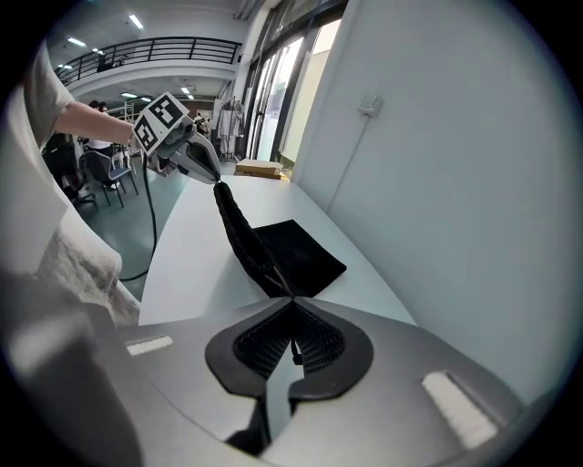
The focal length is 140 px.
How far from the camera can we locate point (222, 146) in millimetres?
3045

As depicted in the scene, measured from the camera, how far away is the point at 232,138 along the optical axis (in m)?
2.966

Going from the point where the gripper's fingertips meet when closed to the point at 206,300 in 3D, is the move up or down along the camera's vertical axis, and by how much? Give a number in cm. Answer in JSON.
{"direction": "down", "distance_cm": 7.8}

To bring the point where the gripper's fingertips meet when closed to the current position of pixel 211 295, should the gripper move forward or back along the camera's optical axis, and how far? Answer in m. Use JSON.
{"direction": "forward", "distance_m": 0.116}

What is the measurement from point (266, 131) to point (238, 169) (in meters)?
1.611

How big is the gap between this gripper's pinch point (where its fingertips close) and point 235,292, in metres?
0.186

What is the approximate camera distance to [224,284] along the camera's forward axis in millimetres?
249

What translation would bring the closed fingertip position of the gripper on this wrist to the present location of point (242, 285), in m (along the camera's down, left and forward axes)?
(0.061, 0.094, 0.154)

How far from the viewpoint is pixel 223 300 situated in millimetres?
224

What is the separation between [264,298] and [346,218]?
0.514 meters

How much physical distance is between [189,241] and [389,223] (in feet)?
2.116

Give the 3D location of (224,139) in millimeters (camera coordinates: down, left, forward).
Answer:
(-2254, 1694, 2876)

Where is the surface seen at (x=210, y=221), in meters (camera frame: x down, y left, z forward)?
(-0.024, 0.244, 0.377)

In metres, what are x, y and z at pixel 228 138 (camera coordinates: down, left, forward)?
(-2.274, 1.601, 2.886)

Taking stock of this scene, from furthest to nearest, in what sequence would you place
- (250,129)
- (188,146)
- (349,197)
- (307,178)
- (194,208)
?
1. (250,129)
2. (307,178)
3. (349,197)
4. (194,208)
5. (188,146)

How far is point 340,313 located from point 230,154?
4.261m

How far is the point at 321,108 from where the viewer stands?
0.602 meters

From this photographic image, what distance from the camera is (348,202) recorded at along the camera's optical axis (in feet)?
1.956

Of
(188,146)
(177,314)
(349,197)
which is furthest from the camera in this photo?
(349,197)

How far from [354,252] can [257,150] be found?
8.509 ft

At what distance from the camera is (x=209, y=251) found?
0.298 m

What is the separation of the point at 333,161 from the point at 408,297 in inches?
26.72

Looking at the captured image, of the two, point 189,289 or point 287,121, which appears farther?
point 287,121

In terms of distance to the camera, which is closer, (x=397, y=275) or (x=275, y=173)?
(x=397, y=275)

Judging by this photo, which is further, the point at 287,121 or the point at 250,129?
the point at 250,129

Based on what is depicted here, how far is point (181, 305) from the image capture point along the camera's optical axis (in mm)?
188

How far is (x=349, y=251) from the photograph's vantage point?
0.448 m
